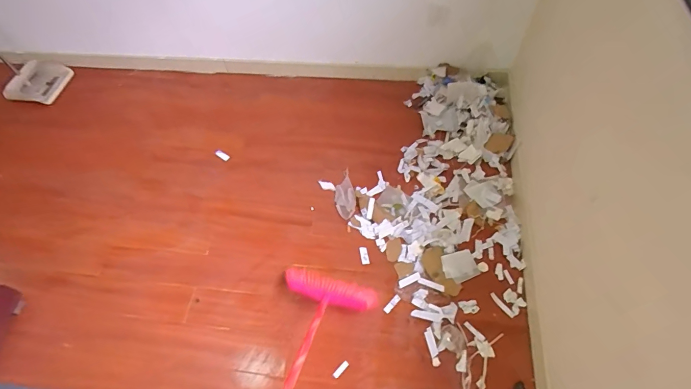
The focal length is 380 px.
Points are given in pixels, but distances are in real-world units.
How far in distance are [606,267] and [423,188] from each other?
0.691 metres

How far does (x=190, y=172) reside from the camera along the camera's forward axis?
1714 millimetres

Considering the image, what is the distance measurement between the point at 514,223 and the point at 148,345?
1.425 m

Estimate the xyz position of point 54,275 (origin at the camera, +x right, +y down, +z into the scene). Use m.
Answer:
(-1.156, 0.323, 1.499)

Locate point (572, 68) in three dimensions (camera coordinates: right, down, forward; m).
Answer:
(1.021, -0.569, 1.700)

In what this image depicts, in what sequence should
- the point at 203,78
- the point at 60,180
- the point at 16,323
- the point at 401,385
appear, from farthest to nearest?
the point at 203,78, the point at 60,180, the point at 16,323, the point at 401,385

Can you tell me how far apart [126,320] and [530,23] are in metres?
2.088

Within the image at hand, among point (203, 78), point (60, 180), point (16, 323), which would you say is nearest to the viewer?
point (16, 323)

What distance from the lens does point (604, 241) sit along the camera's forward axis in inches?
47.94

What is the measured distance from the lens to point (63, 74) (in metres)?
2.029

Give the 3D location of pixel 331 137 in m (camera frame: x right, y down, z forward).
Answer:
(-0.066, -0.268, 1.762)

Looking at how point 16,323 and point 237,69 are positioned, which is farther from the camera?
point 237,69

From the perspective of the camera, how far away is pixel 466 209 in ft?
5.017

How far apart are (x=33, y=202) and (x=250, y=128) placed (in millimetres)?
989

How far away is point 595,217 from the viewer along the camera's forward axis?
127.1 centimetres

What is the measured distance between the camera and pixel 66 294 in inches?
57.50

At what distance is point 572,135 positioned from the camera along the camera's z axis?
1.474 m

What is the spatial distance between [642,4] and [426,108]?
0.930 meters

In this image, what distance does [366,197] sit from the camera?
1564 millimetres

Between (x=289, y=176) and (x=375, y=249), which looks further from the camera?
(x=289, y=176)

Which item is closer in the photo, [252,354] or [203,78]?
[252,354]

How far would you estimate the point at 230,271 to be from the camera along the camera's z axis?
1.453 m

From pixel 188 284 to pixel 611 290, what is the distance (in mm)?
1426
